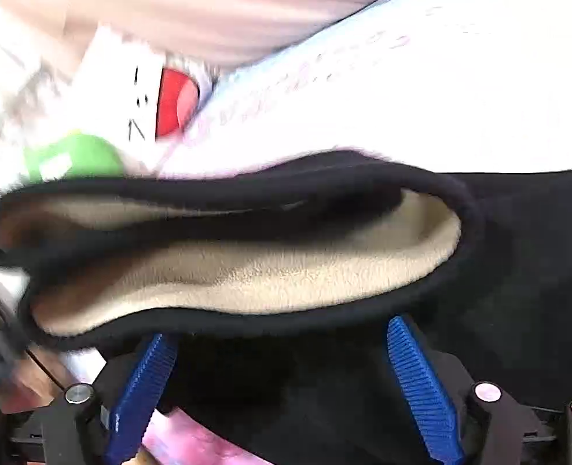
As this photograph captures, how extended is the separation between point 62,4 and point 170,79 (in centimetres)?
36.4

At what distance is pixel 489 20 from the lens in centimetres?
28.6

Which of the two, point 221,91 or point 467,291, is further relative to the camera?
point 221,91

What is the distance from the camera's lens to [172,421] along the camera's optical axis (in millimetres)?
264

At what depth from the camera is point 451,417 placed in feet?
0.227

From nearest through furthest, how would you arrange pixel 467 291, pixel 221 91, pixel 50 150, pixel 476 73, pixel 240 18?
pixel 467 291 → pixel 476 73 → pixel 240 18 → pixel 50 150 → pixel 221 91

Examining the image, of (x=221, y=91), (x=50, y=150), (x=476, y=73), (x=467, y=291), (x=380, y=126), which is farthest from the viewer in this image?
(x=221, y=91)

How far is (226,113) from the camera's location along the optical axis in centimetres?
68.0

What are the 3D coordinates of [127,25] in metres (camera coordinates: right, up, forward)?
(-0.368, 0.482, 0.673)

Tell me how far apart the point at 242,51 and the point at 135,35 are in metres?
0.281

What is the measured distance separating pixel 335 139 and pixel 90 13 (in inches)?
28.98

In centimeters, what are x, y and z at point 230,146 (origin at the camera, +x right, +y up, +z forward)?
(-8.8, 13.7, 55.3)

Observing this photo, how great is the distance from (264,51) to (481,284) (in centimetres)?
66.4

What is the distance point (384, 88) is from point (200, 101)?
0.606m

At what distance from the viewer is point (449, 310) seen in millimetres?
166

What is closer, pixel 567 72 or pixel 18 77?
pixel 567 72

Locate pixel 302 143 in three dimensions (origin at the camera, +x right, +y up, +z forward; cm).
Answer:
(1.9, 10.1, 40.0)

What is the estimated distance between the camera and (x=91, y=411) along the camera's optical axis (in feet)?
0.227

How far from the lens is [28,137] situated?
76.8 cm

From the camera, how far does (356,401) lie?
6.54 inches

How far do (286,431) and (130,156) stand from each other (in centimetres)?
76.5

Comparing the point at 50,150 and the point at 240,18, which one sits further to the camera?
the point at 50,150

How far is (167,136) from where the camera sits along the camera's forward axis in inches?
31.76
